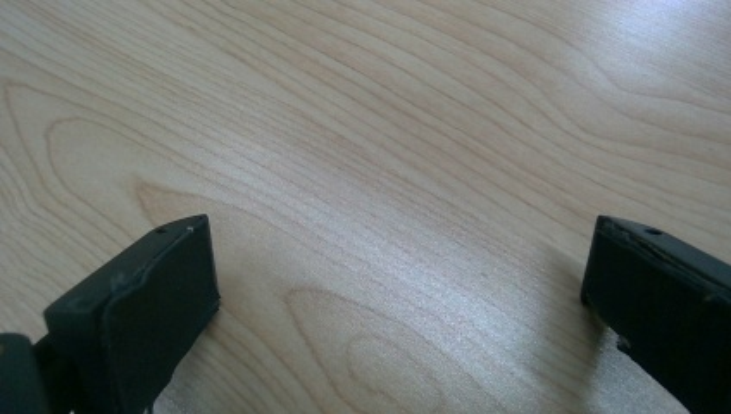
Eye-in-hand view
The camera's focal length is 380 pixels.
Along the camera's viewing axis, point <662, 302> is 6.4 centimeters out.
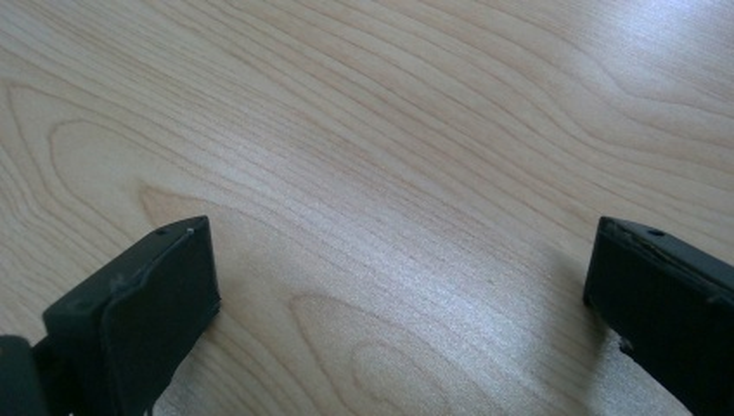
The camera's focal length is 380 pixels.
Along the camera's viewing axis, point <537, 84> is 12.9 centimeters out.
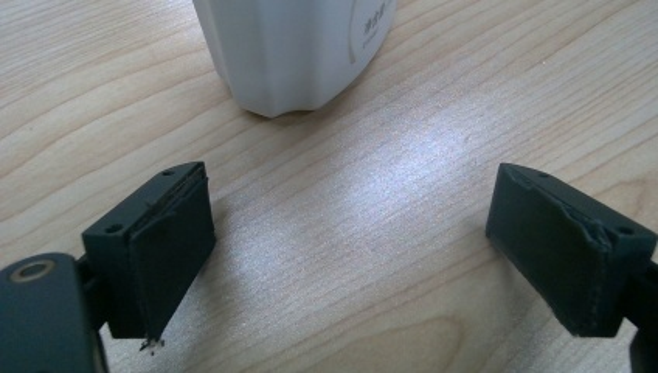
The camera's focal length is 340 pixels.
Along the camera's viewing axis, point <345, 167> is 11.1 centimeters out.
